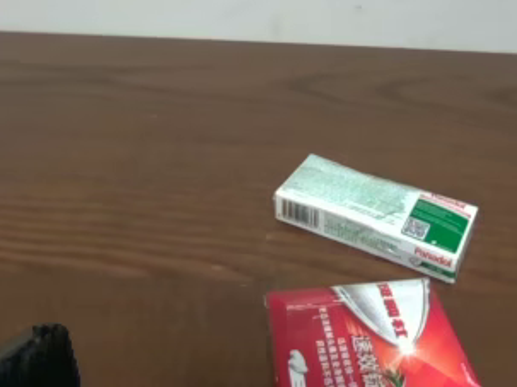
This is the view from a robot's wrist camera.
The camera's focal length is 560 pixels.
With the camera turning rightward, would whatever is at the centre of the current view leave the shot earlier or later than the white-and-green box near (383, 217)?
earlier
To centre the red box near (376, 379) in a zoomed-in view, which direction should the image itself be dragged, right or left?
left
